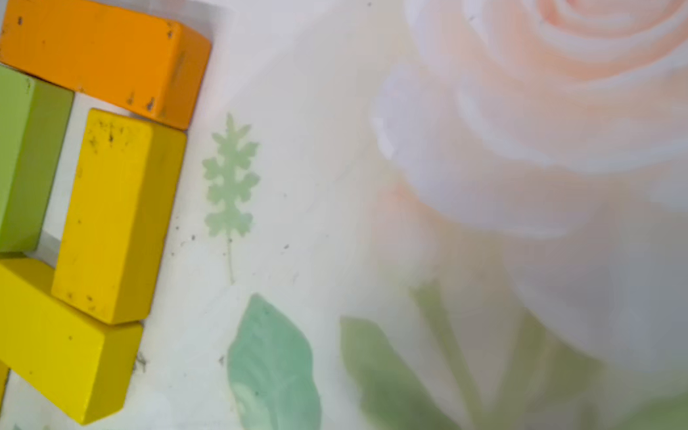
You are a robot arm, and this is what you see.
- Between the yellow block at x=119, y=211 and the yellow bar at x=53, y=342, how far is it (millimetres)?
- About 49 mm.
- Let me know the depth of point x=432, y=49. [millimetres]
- About 114 mm.
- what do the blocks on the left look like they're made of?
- they look like they're made of painted wood.
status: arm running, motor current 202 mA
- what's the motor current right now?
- the motor current is 202 mA.
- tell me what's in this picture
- a few orange, green and yellow blocks sit at the left on a pale surface decorated with a big pink rose and green leaves.
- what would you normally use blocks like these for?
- stacking and building things
